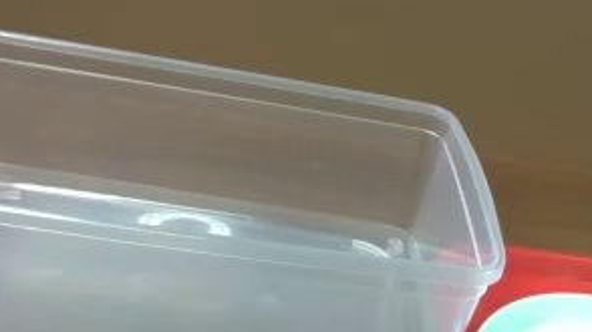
Measured from the camera, point [548, 93] is 0.60 m away.
From the lens, point [403, 45] is about 0.59 m away.
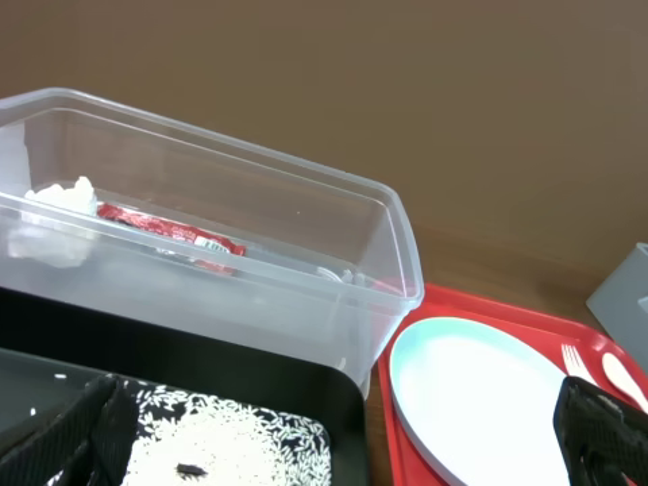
Measured from the camera, point [127, 91] is 0.56 m away.
From the lens, point [128, 207] is about 0.42 m away.
